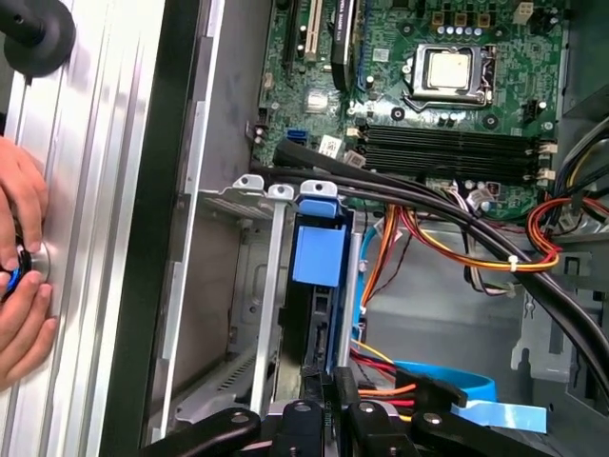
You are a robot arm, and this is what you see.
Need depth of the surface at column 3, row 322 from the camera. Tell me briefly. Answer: It's about 329 millimetres away.
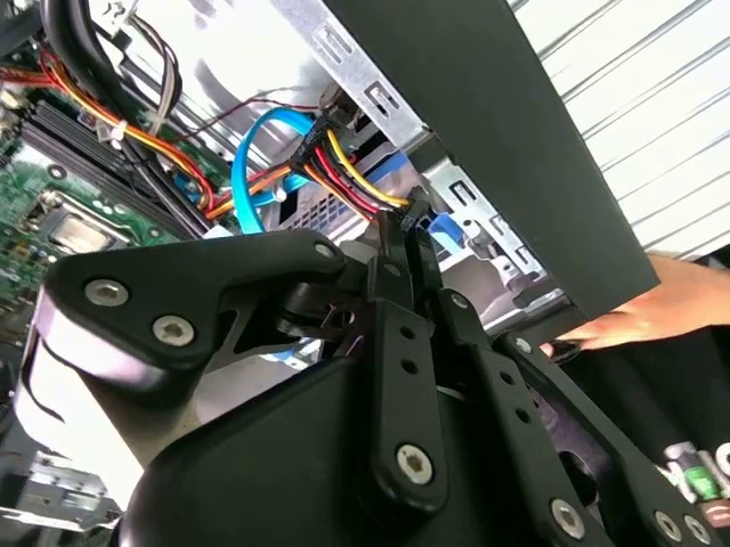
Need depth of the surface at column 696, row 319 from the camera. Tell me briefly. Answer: It's about 427 millimetres away.
